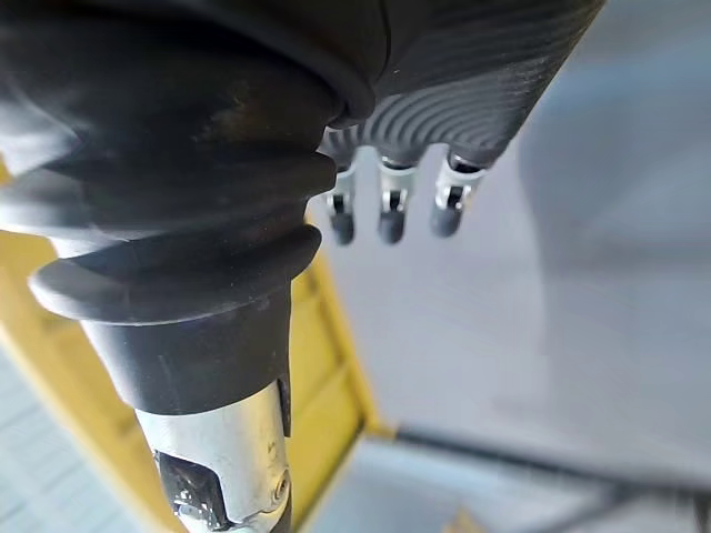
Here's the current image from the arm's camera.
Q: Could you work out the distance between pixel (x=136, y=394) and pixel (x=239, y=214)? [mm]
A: 43 mm.
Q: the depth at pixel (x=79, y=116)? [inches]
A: 1.9 in.
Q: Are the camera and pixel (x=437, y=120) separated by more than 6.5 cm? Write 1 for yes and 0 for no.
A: 1
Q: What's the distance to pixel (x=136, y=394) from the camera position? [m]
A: 0.070 m.
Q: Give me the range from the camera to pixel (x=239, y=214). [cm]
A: 6.4 cm.
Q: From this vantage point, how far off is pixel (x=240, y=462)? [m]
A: 0.090 m.
